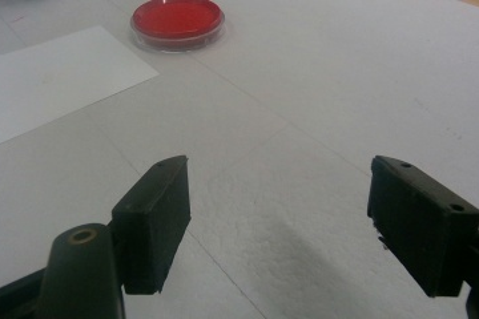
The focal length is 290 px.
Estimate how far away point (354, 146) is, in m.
0.174
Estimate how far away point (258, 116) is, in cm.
18.9
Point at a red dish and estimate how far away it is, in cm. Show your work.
Position in the image: (178, 21)
Endpoints: (132, 25), (222, 25)
Span in the image = 222 − 132 = 90 px
Actual span ≈ 7.3 cm
Distance from the camera = focal length × actual span ÷ span in the image = 290 × 7.3 ÷ 90 = 23.5 cm
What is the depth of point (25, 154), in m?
0.162
